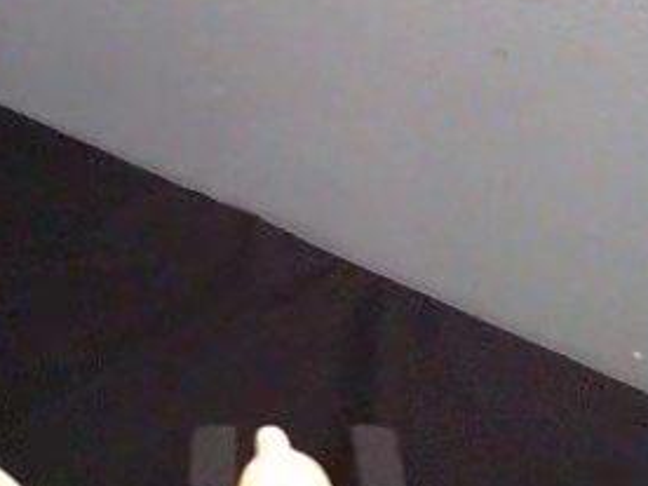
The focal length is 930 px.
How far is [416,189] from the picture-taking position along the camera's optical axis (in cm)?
50.1

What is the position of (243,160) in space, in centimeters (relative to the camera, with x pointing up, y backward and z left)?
(5.3, -59.1, 5.2)

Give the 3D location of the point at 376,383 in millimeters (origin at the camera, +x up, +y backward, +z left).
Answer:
(-65, -438, -24)

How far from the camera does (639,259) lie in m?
0.43

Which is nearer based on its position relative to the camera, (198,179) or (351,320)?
(351,320)

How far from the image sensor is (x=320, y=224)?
0.56m

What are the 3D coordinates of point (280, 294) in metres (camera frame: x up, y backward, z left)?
(-0.027, -0.507, 0.024)

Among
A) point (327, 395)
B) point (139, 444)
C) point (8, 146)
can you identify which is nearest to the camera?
point (139, 444)

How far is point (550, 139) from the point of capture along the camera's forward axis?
1.422 feet

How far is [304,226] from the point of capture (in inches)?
22.59

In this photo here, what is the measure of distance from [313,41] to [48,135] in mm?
302

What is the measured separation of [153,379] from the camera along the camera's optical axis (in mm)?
441

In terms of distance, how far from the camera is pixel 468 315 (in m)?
0.49

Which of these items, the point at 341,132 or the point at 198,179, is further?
the point at 198,179

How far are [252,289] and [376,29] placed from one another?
156 mm

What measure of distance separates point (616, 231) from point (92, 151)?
1.339 ft

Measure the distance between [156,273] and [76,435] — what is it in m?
0.14

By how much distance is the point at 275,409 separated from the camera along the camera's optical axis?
42.2cm

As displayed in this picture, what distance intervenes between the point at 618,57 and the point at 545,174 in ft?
0.23

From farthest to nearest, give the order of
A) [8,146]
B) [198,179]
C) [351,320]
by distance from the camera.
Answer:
[8,146]
[198,179]
[351,320]

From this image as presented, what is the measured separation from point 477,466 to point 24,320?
0.24m

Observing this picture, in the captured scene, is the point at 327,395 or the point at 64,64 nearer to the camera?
the point at 327,395

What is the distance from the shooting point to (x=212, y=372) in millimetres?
447
